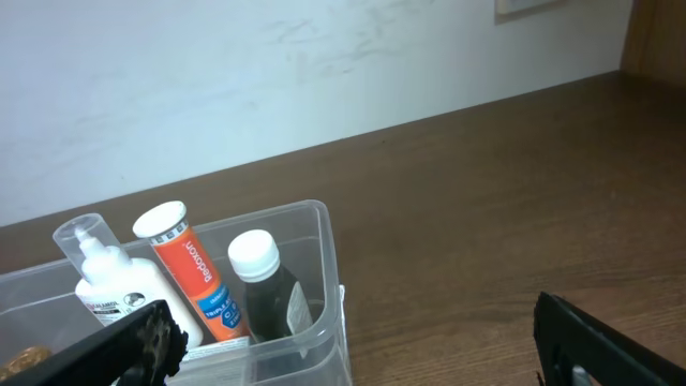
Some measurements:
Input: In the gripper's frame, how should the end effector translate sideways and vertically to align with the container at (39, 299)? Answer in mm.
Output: left: 266 millimetres, down: 141 millimetres
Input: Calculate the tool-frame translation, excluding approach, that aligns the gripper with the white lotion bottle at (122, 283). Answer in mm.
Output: left: 156 millimetres, down: 91 millimetres
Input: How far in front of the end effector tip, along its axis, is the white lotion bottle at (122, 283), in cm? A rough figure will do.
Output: 12 centimetres
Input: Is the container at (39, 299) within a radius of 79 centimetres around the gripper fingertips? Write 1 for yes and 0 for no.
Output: 1
